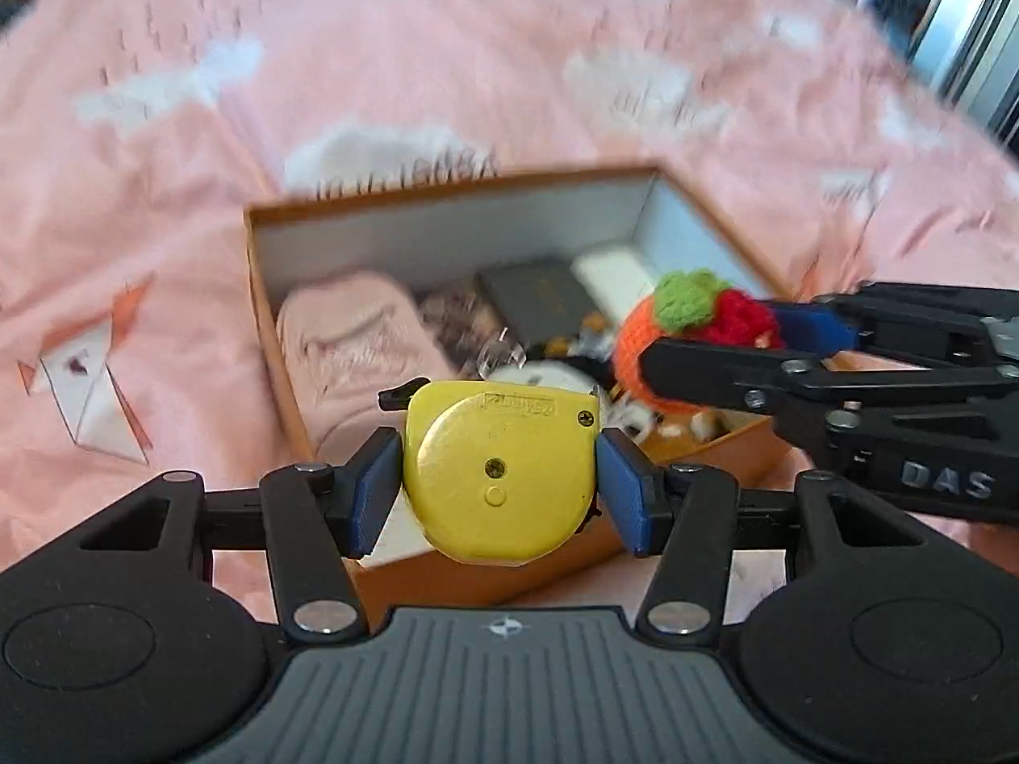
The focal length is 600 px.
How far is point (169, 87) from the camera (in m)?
0.527
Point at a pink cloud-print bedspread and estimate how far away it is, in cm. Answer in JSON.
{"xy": [56, 328], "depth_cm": 31.1}
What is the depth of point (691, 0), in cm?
90.8
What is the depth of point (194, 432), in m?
0.304
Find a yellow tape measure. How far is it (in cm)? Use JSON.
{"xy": [499, 463], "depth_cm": 13.4}
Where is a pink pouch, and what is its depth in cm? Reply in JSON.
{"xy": [351, 336], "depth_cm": 33.5}
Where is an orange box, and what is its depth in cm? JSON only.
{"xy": [432, 234], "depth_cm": 38.7}
